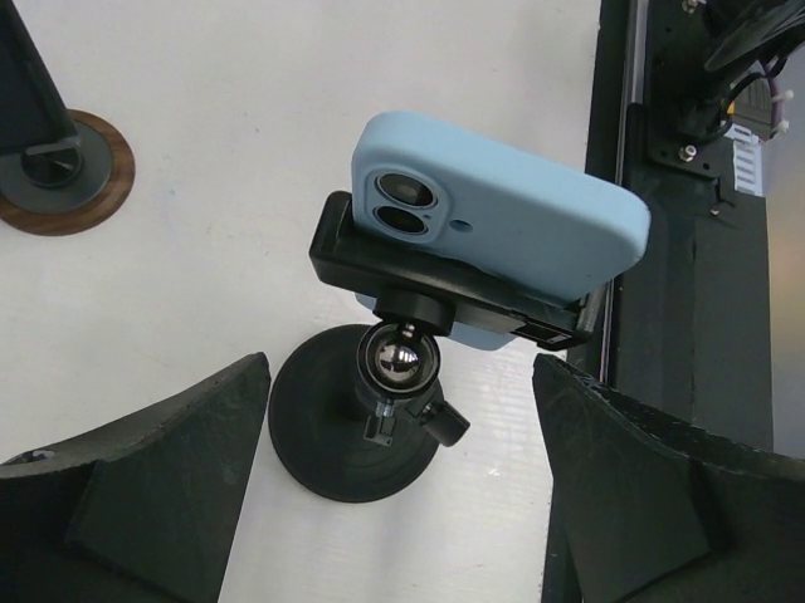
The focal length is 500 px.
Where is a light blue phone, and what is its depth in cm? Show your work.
Position in the image: (459, 195)
Opposite edges: (353, 156), (633, 264)
Size in the image = sqrt((633 - 353)^2 + (264 - 156)^2) = 300 px
True size ≈ 7.3 cm
Distance from the camera = focal length * true size / size in the image = 500 * 7.3 / 300 = 12.2 cm
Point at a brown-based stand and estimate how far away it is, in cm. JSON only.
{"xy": [40, 216], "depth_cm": 31.6}
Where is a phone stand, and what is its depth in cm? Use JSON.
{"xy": [336, 451], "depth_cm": 30.5}
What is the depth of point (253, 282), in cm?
33.5
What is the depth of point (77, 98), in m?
0.35
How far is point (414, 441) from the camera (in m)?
0.31
